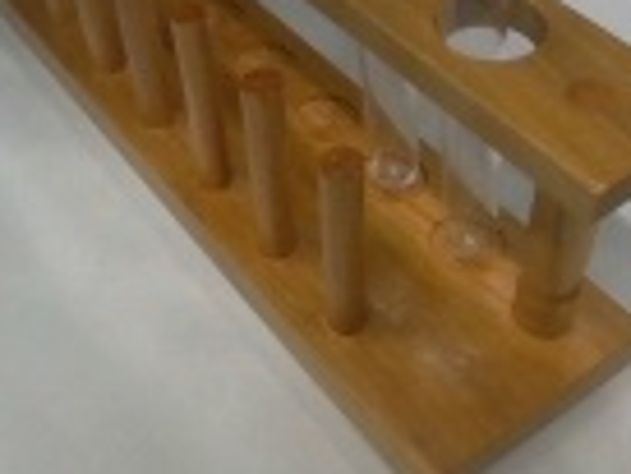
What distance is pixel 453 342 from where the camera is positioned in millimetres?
244

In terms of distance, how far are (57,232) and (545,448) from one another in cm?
14.6

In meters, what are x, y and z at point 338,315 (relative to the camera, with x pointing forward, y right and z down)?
(0.241, 0.005, 0.018)

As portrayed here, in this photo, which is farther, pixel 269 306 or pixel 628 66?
pixel 269 306

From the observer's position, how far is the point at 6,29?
0.347m

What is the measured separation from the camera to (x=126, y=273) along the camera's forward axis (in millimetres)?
277

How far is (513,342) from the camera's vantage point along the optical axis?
0.243 metres

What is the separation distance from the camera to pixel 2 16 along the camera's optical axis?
353 mm

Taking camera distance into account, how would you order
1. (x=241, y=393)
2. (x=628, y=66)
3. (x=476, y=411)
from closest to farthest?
(x=628, y=66) → (x=476, y=411) → (x=241, y=393)

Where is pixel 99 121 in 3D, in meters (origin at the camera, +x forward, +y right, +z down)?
(0.309, -0.068, -0.036)

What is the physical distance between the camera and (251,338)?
0.263 m

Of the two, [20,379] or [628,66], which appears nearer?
[628,66]

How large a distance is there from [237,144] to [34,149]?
6.9 centimetres

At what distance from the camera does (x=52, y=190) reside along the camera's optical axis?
297mm

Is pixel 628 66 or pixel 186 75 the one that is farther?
pixel 186 75

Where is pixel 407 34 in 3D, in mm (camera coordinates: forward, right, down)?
(208, 19, -42)

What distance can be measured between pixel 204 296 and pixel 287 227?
3.4 cm

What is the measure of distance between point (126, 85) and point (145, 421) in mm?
111

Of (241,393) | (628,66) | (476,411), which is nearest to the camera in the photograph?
(628,66)

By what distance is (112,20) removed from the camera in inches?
11.63

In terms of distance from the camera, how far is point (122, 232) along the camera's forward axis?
28.7 centimetres

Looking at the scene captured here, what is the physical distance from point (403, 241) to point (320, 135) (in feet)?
0.150

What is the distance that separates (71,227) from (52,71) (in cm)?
6.7
